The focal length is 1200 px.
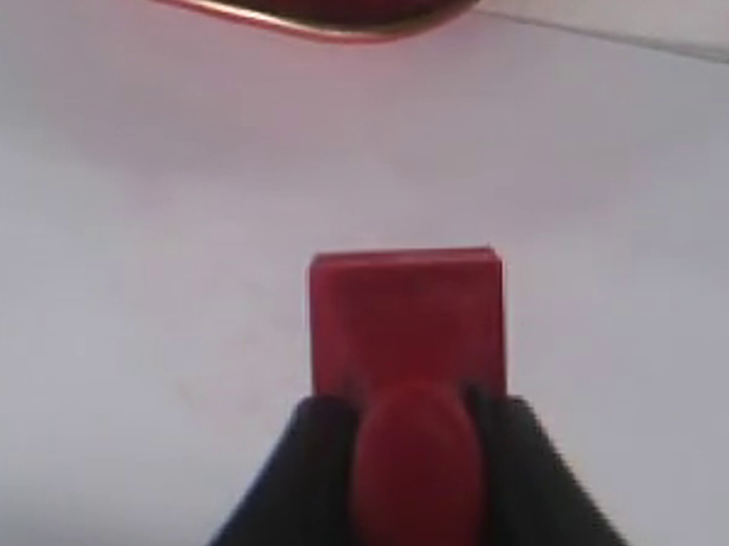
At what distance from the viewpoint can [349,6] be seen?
161 mm

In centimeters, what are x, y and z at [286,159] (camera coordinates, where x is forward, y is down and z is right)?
(18.0, -1.7, -1.2)

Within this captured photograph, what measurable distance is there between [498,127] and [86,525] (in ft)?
0.285

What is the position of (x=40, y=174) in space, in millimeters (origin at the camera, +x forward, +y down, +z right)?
(181, -15, -49)

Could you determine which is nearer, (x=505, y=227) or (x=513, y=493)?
(x=513, y=493)

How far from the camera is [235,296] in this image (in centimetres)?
18.3

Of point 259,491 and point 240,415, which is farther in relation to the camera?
point 240,415

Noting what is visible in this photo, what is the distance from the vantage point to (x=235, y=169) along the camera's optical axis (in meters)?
0.180

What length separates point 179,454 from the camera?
0.186 metres

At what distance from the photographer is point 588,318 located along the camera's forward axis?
0.183m

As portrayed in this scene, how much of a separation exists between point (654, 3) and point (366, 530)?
0.352 ft

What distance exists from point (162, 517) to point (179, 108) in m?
0.062

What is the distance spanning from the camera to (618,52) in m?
0.177

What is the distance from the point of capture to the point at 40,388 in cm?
18.5

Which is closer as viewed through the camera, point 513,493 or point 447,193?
point 513,493

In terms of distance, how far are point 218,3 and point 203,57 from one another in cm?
2.2

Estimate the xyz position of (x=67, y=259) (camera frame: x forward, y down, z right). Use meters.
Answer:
(0.183, -0.002, -0.045)

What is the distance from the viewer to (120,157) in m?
0.180

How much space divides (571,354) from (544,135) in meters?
0.034

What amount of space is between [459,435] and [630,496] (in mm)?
93

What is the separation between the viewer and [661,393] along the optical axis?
184 mm
